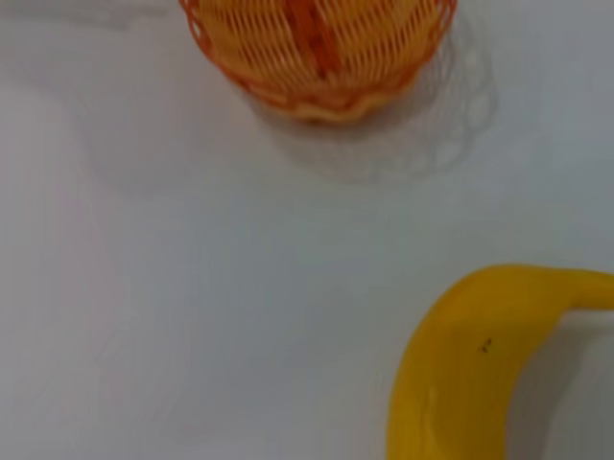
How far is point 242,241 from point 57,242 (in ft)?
0.285

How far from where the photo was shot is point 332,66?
0.970ft

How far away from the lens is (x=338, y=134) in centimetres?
28.7

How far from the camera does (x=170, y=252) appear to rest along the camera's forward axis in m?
0.263

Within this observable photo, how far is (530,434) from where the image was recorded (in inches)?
8.49

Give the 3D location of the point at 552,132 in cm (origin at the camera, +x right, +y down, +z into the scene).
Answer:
(11.2, -4.6, 27.5)

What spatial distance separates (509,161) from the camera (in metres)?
0.270

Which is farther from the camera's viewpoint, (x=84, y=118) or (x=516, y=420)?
(x=84, y=118)

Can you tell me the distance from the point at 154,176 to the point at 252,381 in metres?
0.116

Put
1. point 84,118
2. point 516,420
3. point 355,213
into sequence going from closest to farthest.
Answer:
1. point 516,420
2. point 355,213
3. point 84,118

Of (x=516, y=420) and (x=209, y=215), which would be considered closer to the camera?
(x=516, y=420)

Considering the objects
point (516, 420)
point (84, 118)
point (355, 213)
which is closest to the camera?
point (516, 420)

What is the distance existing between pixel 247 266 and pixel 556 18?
0.211 meters

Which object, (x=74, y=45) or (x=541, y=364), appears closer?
(x=541, y=364)

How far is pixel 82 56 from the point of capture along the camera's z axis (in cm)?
33.3

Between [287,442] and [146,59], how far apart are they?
0.222 metres

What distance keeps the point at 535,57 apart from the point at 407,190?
0.105 m

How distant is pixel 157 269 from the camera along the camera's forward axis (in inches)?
10.20

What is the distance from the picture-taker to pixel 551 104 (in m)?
0.284

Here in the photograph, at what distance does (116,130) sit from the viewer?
30.3cm

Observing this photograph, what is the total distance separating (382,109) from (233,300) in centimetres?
12.2

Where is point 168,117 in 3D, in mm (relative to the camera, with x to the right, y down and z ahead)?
(-75, -59, 304)

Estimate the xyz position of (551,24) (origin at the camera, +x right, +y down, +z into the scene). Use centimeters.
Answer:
(12.6, -10.9, 31.0)
